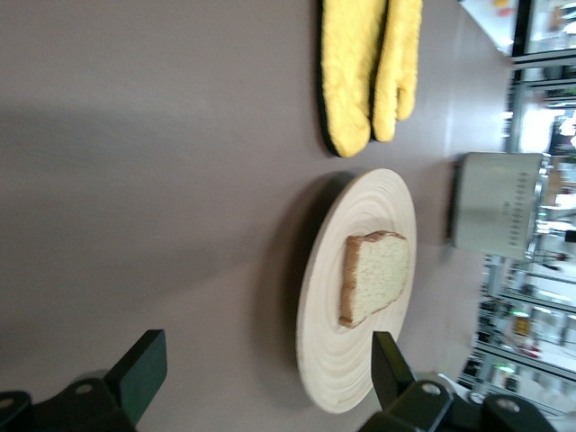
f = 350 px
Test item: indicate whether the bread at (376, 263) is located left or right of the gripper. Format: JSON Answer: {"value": "right"}
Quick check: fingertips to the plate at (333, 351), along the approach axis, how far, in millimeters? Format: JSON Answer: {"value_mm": 248}
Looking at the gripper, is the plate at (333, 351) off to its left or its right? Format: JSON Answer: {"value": "right"}
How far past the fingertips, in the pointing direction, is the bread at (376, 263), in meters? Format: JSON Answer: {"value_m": 0.285}
